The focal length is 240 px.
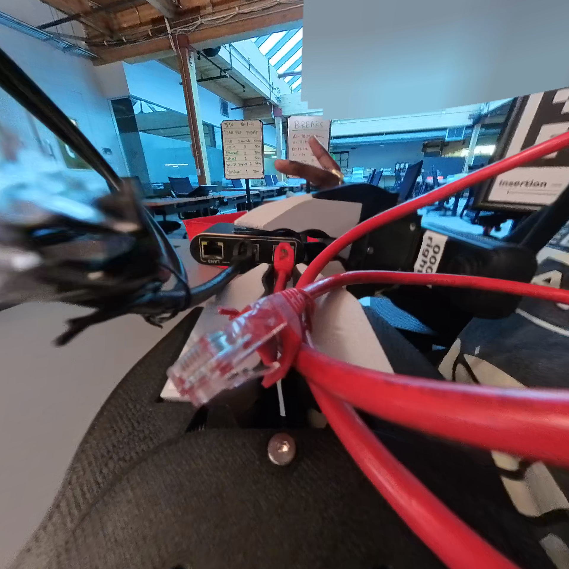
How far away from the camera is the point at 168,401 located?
2.46 inches

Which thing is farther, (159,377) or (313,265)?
(313,265)

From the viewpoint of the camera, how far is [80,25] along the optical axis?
3.89 meters

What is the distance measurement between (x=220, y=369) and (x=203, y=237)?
0.12m

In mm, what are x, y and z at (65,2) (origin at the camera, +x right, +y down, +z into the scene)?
(-3066, -3959, 3349)

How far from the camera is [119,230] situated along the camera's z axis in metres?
0.06

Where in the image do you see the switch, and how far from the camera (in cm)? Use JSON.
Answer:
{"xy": [231, 236], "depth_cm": 15.7}

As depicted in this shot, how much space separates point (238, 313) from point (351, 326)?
0.04 metres

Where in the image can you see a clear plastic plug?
(221,357)

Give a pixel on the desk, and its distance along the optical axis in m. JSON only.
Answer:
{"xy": [61, 385], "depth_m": 0.233}

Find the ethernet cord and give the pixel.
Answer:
(400, 403)

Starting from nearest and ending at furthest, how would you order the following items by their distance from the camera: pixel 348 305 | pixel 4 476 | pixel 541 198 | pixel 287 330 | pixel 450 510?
pixel 450 510
pixel 287 330
pixel 348 305
pixel 4 476
pixel 541 198

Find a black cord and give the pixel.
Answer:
(212, 284)

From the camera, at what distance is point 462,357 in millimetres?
200

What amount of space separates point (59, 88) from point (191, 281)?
5789 mm

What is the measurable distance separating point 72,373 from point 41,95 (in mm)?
278

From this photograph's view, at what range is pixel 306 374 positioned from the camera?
0.07 meters

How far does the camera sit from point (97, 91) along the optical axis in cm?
438.9

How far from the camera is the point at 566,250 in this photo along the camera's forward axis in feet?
0.52

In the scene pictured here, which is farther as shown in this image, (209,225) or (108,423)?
(209,225)

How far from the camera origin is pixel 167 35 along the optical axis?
3.76 meters

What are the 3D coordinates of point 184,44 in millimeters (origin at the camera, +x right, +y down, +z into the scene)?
(-1565, -3775, 3747)
